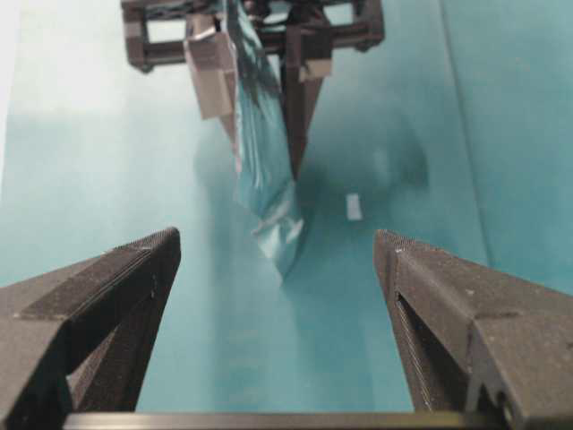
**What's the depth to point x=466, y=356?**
0.091 m

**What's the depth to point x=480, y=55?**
0.441 m

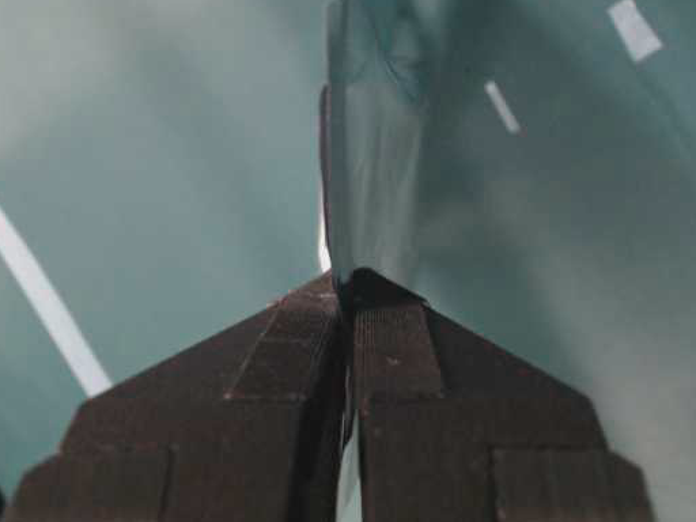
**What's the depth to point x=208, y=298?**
0.340 m

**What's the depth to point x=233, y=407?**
0.089 m

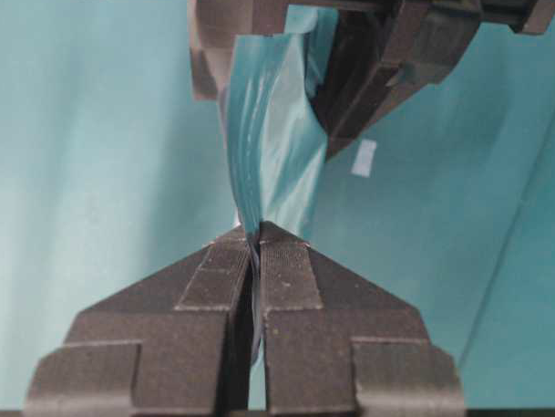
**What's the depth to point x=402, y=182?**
0.302 m

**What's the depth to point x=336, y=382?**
0.077 m

